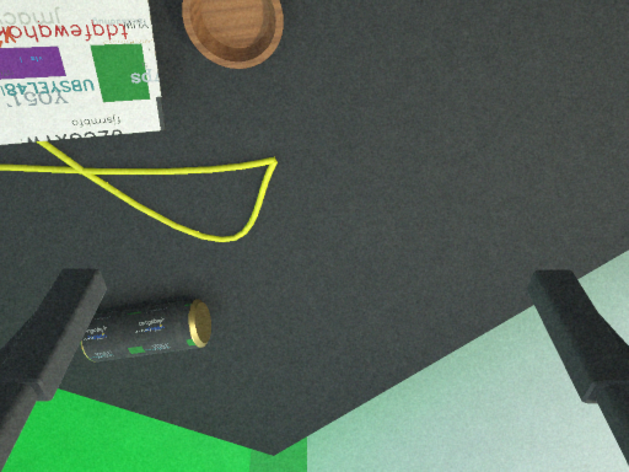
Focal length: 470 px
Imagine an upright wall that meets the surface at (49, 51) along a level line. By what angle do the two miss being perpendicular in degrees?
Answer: 19
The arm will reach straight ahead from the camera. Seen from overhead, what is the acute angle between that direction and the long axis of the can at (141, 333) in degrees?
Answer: 78
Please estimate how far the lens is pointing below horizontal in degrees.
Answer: 48
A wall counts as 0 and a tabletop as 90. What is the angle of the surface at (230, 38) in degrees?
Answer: 89
